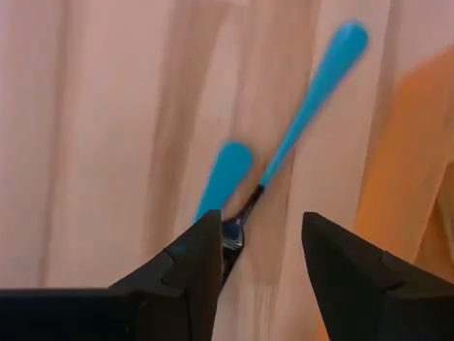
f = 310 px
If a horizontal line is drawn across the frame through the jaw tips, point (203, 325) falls below it.
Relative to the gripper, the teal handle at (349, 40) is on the right.
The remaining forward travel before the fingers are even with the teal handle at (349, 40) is 0.112 meters.
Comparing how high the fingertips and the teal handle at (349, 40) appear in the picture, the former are lower.
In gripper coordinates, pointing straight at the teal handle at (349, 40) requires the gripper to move up.
